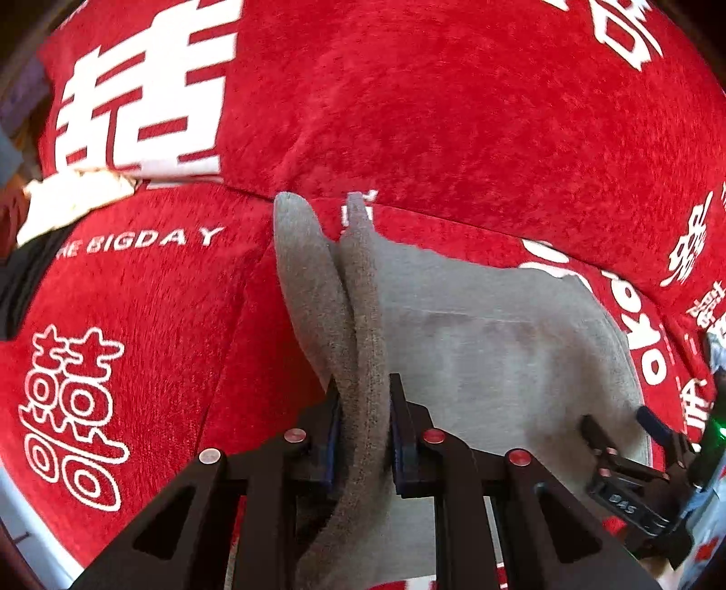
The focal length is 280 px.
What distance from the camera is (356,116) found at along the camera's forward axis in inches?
8.42

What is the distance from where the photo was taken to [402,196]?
0.287 meters

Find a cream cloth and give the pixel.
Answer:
(67, 205)

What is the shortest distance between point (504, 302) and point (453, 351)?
0.079 metres

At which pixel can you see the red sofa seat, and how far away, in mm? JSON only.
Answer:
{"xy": [149, 317], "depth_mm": 207}

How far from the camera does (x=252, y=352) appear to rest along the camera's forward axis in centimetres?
22.7

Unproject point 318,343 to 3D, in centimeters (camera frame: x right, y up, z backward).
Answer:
(-2.1, -1.6, -12.9)

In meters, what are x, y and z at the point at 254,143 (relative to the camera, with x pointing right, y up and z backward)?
(-0.117, 0.175, -0.245)

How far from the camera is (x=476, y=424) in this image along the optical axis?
0.562 feet

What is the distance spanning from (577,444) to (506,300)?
14.6 cm

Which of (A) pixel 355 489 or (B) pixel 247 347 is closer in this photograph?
(A) pixel 355 489

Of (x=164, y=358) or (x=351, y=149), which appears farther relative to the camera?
(x=351, y=149)

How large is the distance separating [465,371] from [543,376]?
0.248 ft

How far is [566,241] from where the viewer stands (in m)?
0.295

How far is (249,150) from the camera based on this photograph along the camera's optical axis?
0.249 m

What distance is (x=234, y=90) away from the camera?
0.666 feet

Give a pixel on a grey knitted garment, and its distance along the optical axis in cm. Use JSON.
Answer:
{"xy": [499, 344], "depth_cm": 20.9}

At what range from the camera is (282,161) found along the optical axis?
0.264 meters

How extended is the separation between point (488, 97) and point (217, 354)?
33.2 cm

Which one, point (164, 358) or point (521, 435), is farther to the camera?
point (164, 358)
